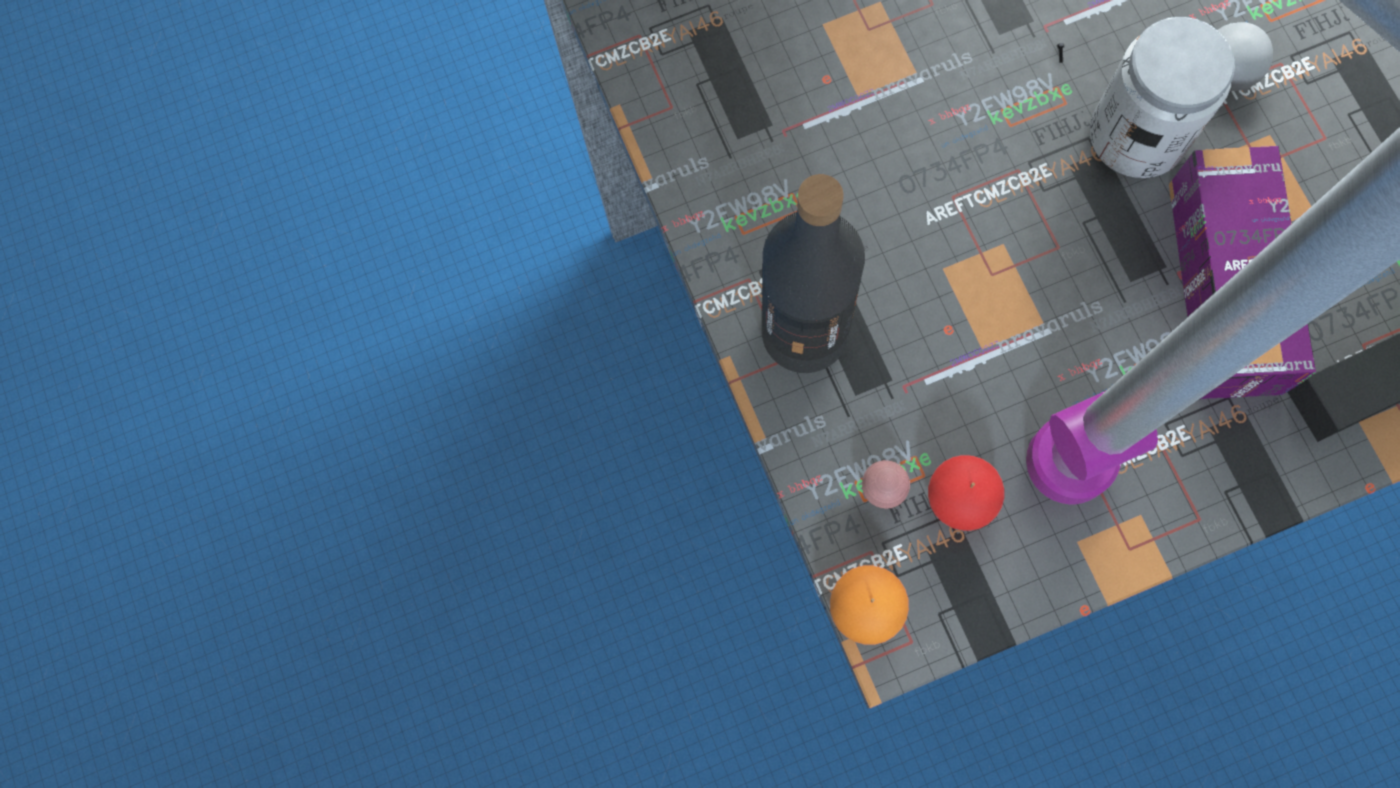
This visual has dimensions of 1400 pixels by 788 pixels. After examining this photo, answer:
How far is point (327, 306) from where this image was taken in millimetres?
1959

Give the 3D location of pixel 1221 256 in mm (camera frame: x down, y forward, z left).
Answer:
(-113, 1091, -428)

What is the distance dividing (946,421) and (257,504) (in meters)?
1.132

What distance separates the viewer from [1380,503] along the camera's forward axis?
182.2cm

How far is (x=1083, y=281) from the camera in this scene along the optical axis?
1.166 meters

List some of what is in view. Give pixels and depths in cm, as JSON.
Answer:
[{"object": "ball", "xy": [885, 484], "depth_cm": 108.9}, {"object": "jar", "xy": [1162, 96], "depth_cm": 106.0}]

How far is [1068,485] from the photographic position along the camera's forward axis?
3.565ft

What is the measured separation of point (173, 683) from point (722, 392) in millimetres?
858

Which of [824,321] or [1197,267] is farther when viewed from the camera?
[1197,267]

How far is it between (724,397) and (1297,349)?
3.092ft

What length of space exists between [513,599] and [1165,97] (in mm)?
1128

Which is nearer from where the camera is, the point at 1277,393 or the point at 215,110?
the point at 1277,393

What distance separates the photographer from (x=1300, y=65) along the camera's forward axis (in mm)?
1209

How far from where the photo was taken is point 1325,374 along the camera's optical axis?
1091mm

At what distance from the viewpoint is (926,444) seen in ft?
3.726

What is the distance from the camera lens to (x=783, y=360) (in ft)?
3.732

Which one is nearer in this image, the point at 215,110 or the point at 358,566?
the point at 358,566

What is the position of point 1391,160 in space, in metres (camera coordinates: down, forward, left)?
(-0.091, 0.517, -0.269)
